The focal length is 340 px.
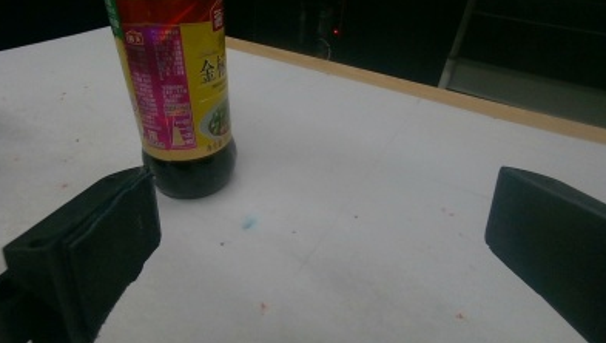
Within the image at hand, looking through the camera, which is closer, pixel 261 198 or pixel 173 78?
pixel 173 78

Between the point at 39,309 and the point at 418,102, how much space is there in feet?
1.282

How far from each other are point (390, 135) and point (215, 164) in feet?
0.578

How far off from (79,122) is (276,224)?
0.731 feet

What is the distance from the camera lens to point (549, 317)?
0.180 metres

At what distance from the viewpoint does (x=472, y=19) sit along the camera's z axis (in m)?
1.441

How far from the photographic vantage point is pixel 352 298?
0.180 m

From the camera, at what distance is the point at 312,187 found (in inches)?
9.91

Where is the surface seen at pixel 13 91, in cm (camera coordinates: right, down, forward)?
(-30.9, -8.5, 34.4)

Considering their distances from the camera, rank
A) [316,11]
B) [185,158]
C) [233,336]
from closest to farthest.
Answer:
[233,336] → [185,158] → [316,11]

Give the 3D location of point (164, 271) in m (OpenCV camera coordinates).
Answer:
(-0.077, 0.055, 0.184)

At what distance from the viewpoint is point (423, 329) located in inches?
6.65

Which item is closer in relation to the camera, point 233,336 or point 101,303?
point 101,303

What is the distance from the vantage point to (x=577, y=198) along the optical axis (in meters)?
0.071

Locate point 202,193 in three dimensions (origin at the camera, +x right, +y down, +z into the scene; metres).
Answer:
(-0.069, 0.015, 0.229)

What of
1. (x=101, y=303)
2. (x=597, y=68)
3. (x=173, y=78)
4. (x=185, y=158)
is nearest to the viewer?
(x=101, y=303)

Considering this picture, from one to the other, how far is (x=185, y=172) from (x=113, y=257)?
155mm

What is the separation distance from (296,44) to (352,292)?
167.7cm

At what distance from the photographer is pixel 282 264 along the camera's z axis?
194mm

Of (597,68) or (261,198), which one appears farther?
(597,68)

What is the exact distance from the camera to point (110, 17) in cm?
16.8

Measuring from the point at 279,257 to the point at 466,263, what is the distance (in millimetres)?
112

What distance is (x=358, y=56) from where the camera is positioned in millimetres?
1928
